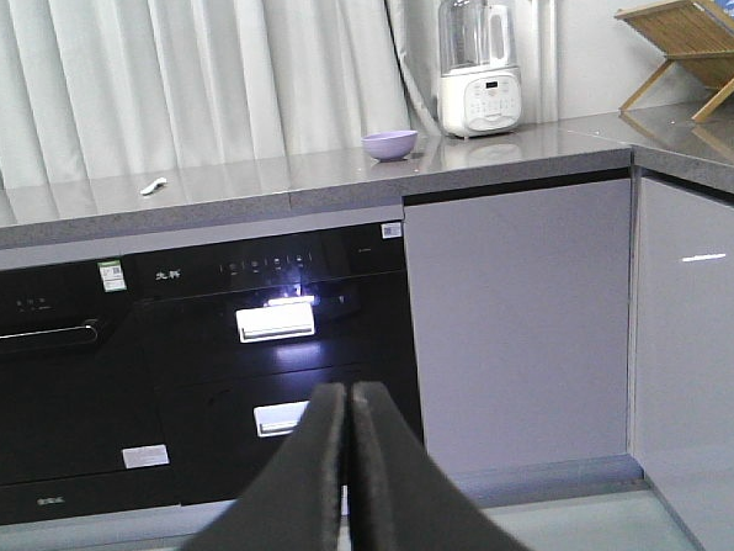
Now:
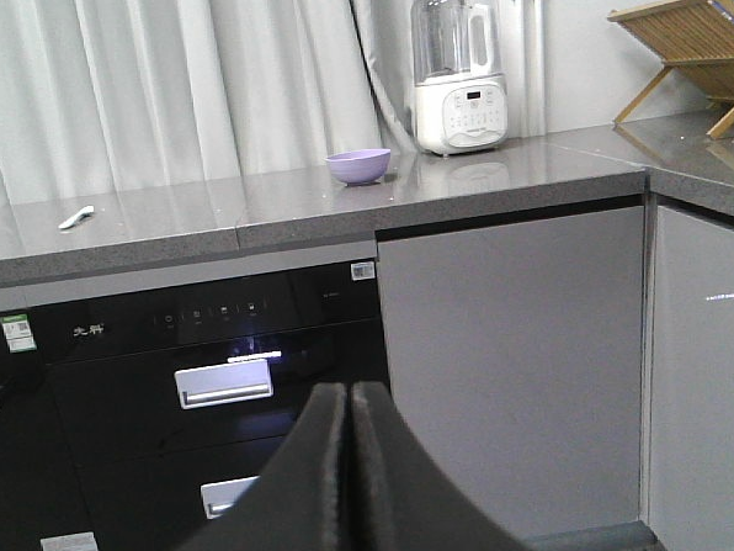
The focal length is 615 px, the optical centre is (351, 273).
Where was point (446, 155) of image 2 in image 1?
[467, 138]
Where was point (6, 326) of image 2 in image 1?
[103, 269]
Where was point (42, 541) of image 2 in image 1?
[123, 451]
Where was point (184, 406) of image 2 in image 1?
[242, 340]
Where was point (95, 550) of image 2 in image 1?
[166, 460]
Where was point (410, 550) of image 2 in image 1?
on the gripper
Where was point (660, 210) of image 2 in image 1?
[644, 181]
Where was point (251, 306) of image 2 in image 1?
[299, 258]
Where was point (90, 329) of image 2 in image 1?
[169, 274]
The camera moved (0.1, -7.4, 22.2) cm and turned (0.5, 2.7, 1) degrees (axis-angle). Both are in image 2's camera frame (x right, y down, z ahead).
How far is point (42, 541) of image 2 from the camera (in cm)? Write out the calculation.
Match in image 1: (123, 451)
Lens distortion: small
Without the rotation = (123, 451) rotated by (-0.5, -2.7, -1) degrees = (92, 465)
Parallax in y = 465 - 541 = -76 px
Pixels from centre = 465 - 273 = 192 px
Depth = (focal length * move down - pixels from centre * move ahead) / parallax = (615 * (-7.4) - 192 * 22.2) / (-76) = (-4551 - 4262.4) / (-76) = -8813.4 / (-76) = 116.0 cm
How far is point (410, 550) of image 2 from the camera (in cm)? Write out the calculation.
Match in image 1: it moves with the camera, so can't triangulate
Depth ~ 6.6 cm
